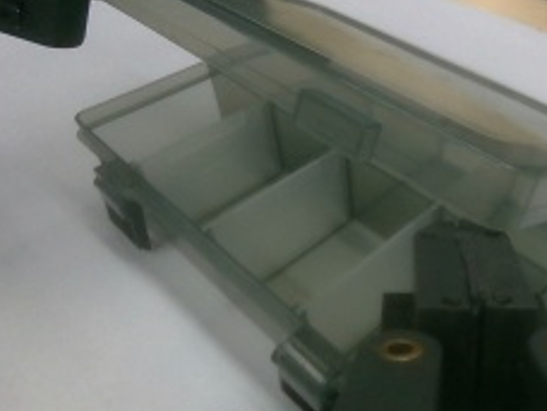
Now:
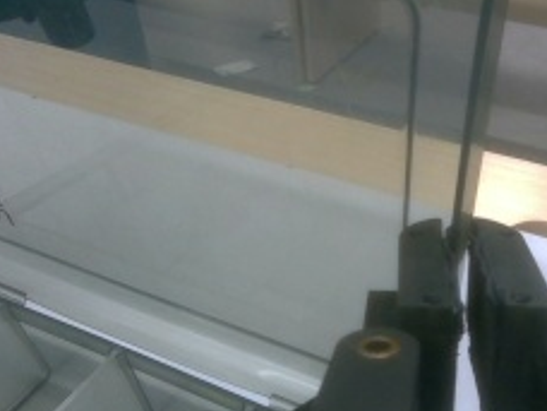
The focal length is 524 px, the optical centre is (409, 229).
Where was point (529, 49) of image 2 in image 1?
out of view
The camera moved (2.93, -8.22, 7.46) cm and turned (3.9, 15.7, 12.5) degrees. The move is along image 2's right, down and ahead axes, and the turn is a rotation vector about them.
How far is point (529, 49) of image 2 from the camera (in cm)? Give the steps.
In image 1: out of view, so can't triangulate
Depth by eye ≈ 217.8 cm
